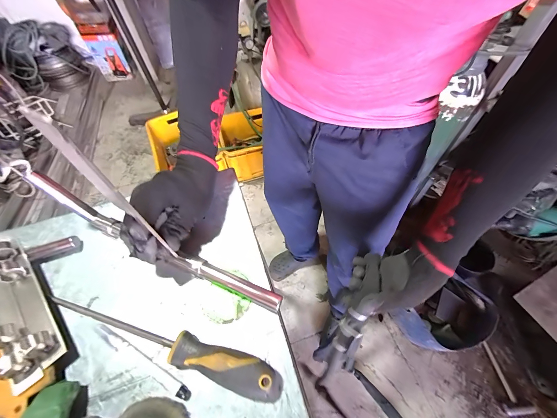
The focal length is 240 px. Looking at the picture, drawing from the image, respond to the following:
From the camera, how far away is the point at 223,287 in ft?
1.01

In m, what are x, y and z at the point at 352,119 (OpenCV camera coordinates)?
(0.128, -0.154, 0.418)

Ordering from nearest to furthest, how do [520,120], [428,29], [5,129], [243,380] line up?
1. [428,29]
2. [243,380]
3. [520,120]
4. [5,129]

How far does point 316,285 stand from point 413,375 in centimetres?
50.2

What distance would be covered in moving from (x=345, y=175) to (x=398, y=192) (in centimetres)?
11.8

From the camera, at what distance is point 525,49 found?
24.69 inches

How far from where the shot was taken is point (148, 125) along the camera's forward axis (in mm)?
1531

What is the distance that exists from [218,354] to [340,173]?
0.36 meters

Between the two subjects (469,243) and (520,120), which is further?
(469,243)

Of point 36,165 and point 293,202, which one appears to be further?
point 36,165

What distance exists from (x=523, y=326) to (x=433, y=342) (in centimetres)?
43.5

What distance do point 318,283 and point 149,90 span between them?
2338mm

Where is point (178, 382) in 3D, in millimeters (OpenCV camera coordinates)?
(-104, 179, 249)

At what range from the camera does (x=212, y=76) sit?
1.105ft

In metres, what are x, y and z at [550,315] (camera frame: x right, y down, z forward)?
(0.781, 0.306, 0.692)

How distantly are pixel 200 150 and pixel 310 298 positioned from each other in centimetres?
98.5

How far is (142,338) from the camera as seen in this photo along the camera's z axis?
27.6 cm

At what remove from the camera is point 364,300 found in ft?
1.38

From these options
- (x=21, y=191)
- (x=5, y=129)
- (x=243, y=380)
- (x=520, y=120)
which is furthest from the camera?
(x=5, y=129)

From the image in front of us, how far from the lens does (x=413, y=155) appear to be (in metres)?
0.43

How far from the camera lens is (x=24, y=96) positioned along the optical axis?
1.92 m

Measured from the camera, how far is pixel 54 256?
0.34 metres

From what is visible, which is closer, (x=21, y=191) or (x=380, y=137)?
(x=380, y=137)
